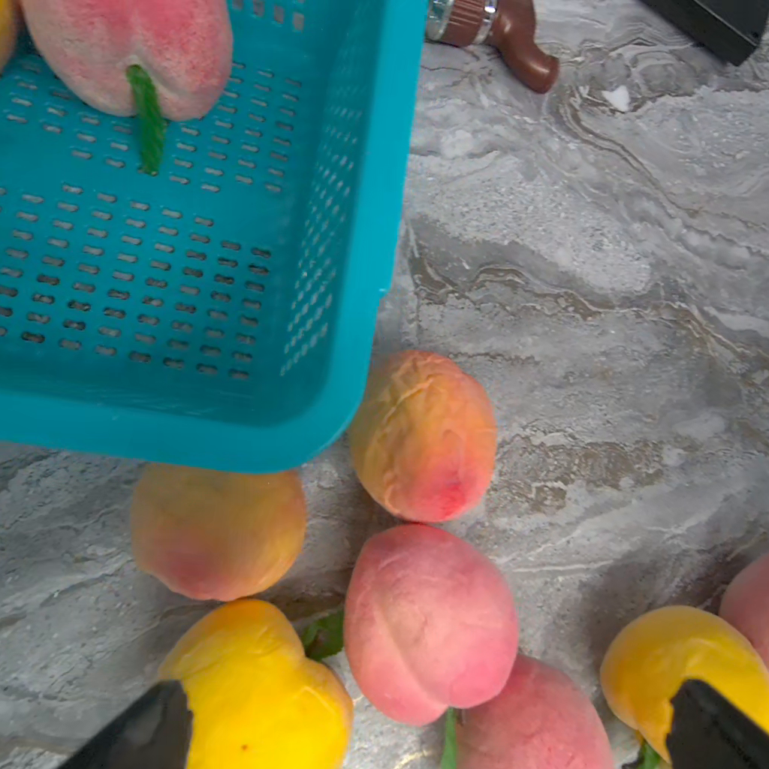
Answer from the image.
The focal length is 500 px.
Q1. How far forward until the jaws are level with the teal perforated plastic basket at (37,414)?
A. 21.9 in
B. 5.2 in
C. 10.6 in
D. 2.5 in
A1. D.

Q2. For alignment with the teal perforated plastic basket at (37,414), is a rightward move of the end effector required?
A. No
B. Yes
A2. A.

